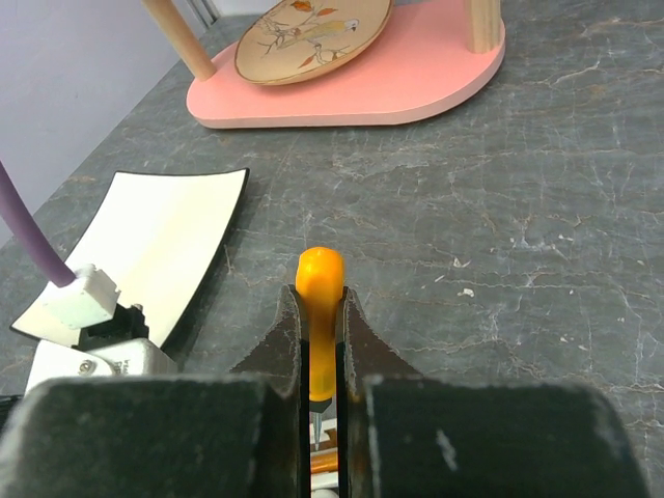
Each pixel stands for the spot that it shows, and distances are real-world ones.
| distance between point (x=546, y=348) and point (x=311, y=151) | 0.29 metres. |
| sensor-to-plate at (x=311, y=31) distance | 0.48 metres. |
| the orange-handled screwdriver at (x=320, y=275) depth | 0.13 metres. |
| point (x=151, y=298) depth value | 0.37 metres. |
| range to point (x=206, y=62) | 0.53 metres. |
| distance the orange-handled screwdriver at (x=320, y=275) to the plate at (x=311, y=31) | 0.45 metres. |
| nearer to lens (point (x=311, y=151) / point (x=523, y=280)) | Point (x=523, y=280). |
